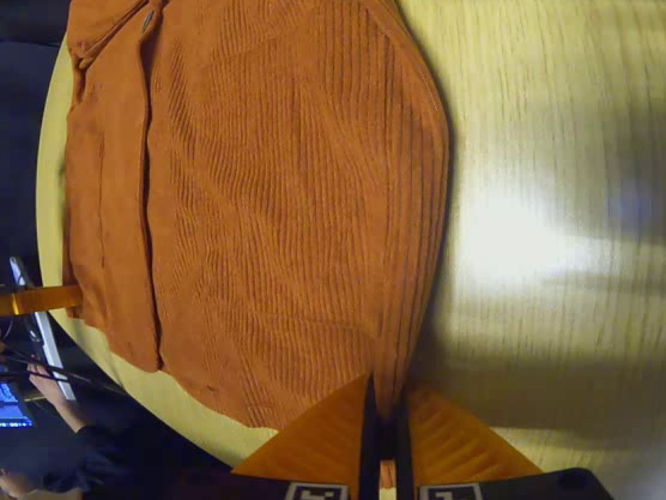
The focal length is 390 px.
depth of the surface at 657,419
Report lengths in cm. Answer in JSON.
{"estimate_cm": 8.5}

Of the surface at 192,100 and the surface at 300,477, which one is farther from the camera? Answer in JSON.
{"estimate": "surface at 192,100"}

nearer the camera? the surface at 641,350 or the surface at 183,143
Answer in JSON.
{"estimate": "surface at 641,350"}

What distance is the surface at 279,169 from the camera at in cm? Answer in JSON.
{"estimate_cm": 16.3}

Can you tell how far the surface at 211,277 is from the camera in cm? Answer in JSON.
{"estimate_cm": 20.1}

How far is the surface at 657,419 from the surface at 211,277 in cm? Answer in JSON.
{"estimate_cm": 21.5}

